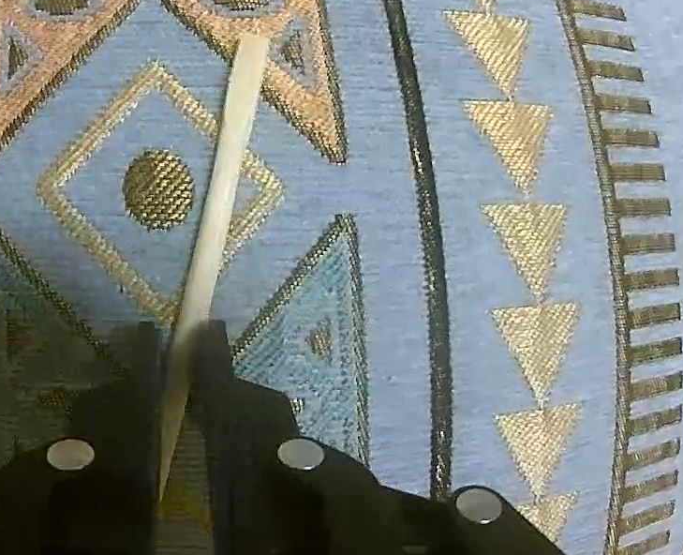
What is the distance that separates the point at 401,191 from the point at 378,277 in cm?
2.2

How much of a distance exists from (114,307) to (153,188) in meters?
0.030

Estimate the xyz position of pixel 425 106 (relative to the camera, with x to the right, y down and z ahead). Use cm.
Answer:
(2.4, -4.4, 14.8)

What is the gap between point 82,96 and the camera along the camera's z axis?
12.6cm

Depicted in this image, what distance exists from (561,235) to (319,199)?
71 millimetres

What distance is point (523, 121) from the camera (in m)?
0.155

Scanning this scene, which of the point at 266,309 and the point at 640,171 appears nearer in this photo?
the point at 266,309

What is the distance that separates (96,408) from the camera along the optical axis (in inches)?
3.43

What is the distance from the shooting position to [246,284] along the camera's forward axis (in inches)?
5.25

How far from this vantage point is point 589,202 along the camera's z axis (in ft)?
0.522

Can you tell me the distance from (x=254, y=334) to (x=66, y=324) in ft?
0.144

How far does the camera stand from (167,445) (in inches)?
5.02

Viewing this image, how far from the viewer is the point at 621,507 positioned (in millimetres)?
158

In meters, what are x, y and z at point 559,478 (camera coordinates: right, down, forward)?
(0.066, 0.058, 0.152)

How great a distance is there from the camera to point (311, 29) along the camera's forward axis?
0.464ft

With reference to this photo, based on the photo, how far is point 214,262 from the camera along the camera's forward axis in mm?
132

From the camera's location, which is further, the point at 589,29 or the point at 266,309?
the point at 589,29

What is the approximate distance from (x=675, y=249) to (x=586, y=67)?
0.064 meters

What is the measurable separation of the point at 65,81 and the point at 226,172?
0.156 feet

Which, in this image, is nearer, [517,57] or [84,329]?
[84,329]

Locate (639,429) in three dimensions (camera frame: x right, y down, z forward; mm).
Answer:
(96, 49, 160)
